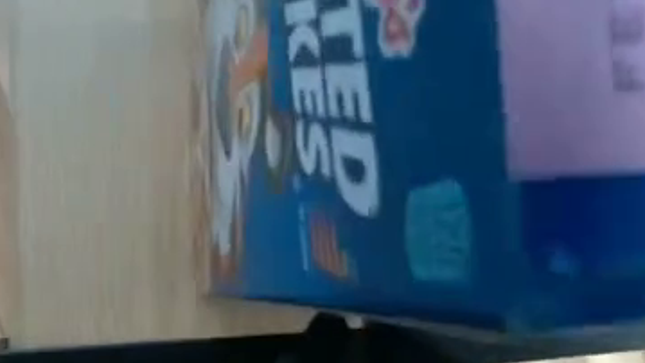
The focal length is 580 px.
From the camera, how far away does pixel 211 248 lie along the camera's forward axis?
0.128 metres

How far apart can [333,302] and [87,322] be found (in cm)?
8.2

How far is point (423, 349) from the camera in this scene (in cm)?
8.3

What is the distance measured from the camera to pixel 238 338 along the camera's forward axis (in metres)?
0.112

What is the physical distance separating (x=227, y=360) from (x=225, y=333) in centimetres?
3.2

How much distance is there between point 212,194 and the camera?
12.5cm

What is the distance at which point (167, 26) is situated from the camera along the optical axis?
6.01 inches

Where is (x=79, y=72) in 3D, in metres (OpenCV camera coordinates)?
(-0.059, -0.026, 0.143)

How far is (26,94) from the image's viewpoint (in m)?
0.138

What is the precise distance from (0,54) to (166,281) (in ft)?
0.629

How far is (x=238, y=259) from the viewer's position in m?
0.109

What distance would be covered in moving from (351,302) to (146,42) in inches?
4.13

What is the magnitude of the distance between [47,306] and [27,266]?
0.010 meters

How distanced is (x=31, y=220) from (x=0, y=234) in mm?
149

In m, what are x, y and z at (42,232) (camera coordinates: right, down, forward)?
(-0.065, 0.012, 0.133)

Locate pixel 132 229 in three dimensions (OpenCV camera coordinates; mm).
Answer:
(-46, 12, 140)

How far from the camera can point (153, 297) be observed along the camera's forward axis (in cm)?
13.9

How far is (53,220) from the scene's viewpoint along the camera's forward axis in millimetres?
134
